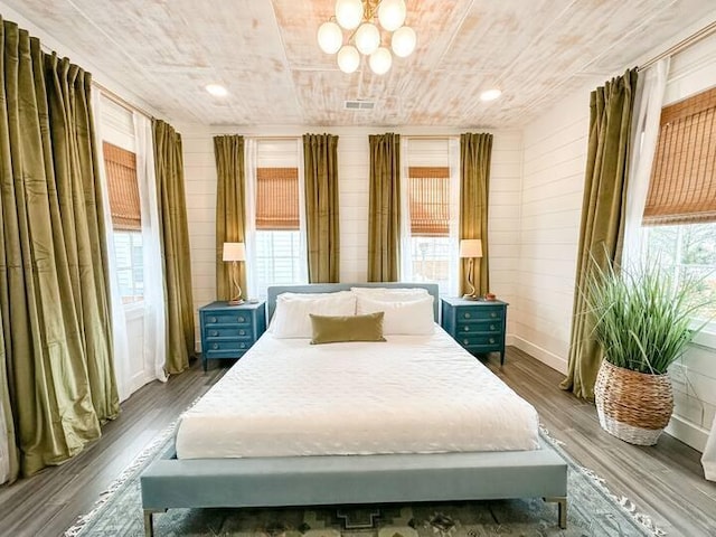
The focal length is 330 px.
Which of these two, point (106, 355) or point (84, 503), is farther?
point (106, 355)

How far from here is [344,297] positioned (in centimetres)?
337

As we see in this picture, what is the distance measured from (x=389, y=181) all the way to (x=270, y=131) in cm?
158

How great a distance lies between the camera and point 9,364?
1.95 m

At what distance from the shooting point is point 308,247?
3998 millimetres

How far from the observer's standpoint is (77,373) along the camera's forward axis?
7.45ft

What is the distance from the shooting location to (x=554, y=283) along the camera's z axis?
3.58 metres

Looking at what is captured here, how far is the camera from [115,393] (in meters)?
2.69

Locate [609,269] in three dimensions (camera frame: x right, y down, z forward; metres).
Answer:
(2.11, 0.00, 2.73)

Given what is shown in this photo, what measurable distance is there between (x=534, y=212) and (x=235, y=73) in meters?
3.53

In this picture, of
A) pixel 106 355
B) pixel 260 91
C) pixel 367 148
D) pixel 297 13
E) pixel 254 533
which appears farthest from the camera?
pixel 367 148

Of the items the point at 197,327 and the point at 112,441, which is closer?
the point at 112,441

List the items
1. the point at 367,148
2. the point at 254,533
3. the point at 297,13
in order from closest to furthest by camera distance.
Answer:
the point at 254,533 → the point at 297,13 → the point at 367,148

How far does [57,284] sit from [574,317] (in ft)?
13.6

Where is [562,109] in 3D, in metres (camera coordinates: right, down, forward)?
(2.15, -1.68, 3.42)

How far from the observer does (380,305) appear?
323 centimetres

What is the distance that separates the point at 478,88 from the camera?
3.06m

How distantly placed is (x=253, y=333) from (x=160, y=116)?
8.68 feet

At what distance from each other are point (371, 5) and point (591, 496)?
10.0 ft

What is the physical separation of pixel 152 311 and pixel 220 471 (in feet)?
8.00

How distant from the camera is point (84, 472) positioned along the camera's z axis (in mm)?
2031

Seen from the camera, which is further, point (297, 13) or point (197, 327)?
point (197, 327)

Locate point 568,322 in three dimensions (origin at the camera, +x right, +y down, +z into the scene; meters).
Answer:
(2.18, 0.56, 3.37)
